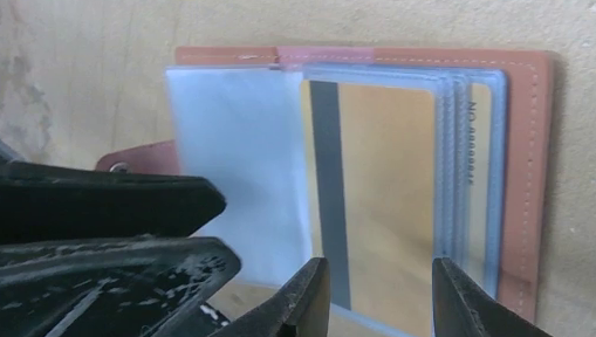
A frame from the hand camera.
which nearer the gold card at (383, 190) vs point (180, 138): the gold card at (383, 190)
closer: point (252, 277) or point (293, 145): point (293, 145)
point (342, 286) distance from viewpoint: 20.2 centimeters
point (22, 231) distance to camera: 17.1 centimeters
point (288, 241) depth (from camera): 21.1 centimeters
